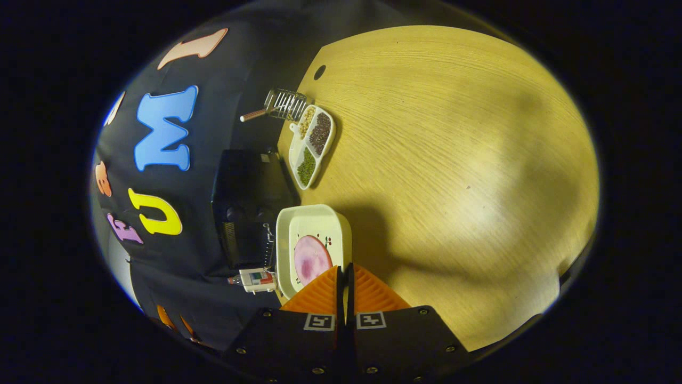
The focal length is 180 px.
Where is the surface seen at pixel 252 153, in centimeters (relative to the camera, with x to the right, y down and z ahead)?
(-26.5, -14.1, 44.2)

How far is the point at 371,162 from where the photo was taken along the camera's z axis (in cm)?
20.1

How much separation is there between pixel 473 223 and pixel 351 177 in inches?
6.55

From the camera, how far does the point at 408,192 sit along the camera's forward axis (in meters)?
0.159

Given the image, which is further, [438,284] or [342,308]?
[438,284]

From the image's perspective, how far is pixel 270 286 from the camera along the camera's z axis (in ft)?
1.904

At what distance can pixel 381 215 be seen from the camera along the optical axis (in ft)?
0.616

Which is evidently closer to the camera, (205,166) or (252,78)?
(252,78)

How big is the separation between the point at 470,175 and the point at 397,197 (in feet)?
0.262

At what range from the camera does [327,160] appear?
282 millimetres

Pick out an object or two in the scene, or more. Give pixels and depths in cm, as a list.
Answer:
- food tray (314,245): 18.7 cm

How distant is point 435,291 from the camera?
0.123 meters

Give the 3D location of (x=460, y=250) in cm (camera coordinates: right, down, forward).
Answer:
(9.8, 5.2, 11.2)

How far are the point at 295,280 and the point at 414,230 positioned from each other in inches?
7.36

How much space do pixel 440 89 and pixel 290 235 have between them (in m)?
0.284

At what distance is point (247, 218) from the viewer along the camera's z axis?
1.099 feet

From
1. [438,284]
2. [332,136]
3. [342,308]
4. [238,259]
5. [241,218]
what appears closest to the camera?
[342,308]

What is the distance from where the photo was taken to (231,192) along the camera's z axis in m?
0.291
